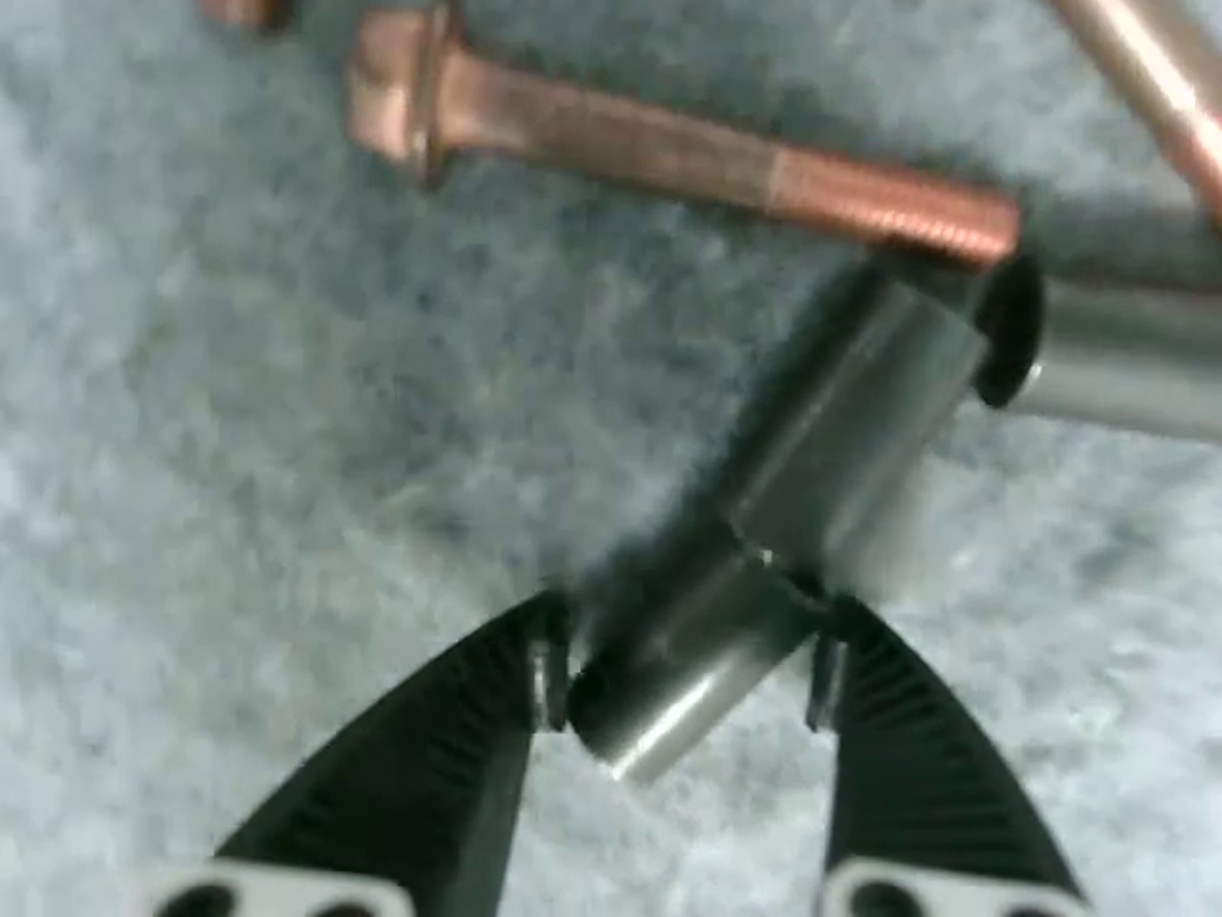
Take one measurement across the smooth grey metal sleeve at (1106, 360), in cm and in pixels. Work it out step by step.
Actual size: about 1.6 cm
Edge pixels: (1098, 423), (1116, 287)
Apparent size = sqrt((1116 - 1098)^2 + (423 - 287)^2) = 137 px
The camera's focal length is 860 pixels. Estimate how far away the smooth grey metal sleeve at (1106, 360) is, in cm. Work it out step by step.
Depth = focal length * actual size / apparent size = 860 * 1.6 / 137 = 10.0 cm
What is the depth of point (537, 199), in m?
0.103
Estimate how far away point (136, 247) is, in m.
0.105
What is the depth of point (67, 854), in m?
0.134
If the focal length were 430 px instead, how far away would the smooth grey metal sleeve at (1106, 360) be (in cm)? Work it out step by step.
Depth = focal length * actual size / apparent size = 430 * 1.6 / 137 = 5.0 cm
